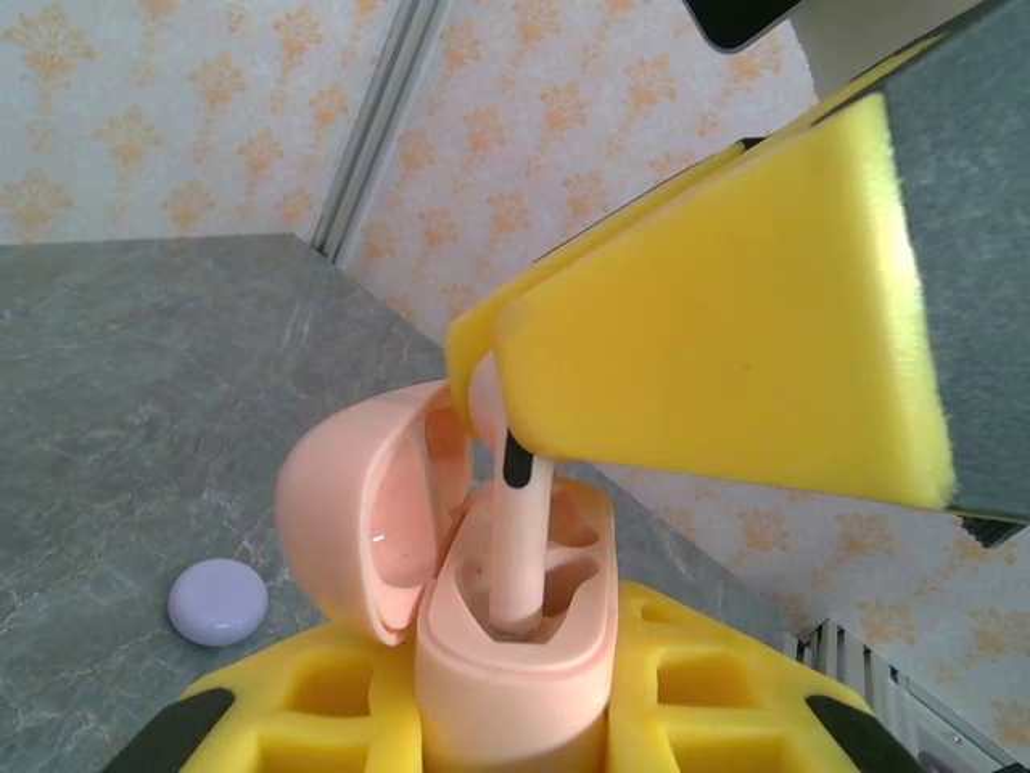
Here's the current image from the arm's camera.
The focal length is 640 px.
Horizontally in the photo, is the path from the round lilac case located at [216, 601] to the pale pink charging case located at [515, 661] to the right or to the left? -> Right.
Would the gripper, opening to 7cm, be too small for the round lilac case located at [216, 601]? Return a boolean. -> False
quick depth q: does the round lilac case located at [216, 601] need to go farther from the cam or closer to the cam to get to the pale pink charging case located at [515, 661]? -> Closer.
